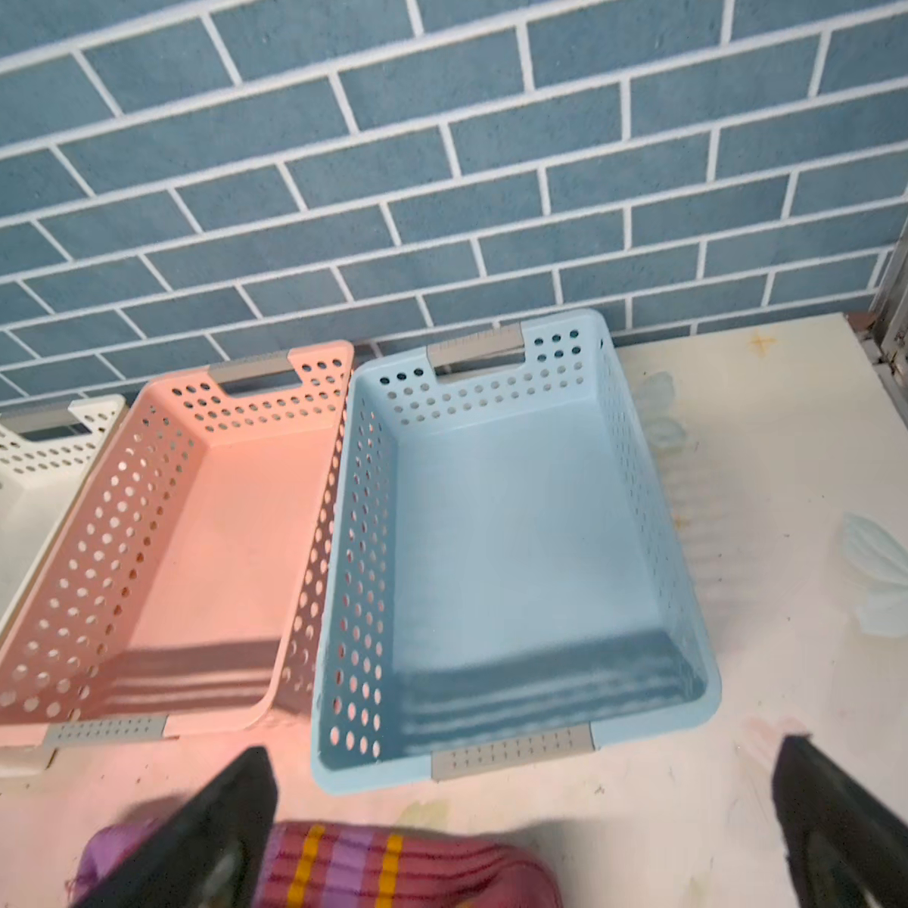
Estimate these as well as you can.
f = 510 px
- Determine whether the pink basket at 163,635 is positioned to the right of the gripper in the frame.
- No
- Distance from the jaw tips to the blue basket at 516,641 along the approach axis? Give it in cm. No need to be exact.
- 21 cm
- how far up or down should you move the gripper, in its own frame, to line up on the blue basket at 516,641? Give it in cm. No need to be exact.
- Down 18 cm
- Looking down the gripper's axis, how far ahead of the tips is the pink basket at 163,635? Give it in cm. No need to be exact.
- 25 cm
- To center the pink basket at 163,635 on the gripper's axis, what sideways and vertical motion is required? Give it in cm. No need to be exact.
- Left 29 cm; down 21 cm
